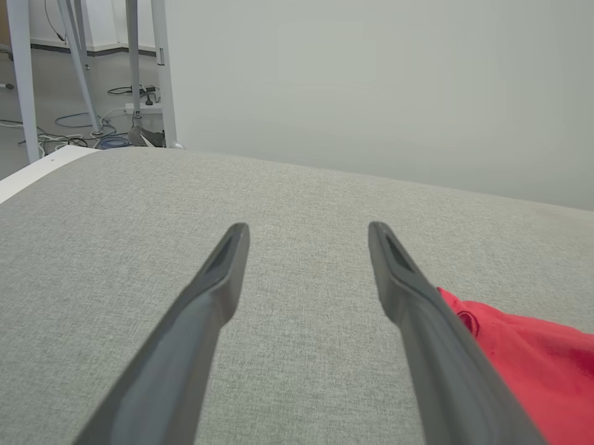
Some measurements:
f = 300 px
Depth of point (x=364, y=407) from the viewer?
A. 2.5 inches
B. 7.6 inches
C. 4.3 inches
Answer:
B
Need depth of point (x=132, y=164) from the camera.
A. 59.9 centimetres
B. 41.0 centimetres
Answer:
B
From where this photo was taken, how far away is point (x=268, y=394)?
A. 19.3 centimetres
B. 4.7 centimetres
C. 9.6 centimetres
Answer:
A
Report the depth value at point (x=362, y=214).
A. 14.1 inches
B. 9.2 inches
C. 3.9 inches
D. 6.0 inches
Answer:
A
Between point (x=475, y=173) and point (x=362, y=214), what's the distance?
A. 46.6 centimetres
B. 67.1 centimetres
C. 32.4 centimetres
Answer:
A
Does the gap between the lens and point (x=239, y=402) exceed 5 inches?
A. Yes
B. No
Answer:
A
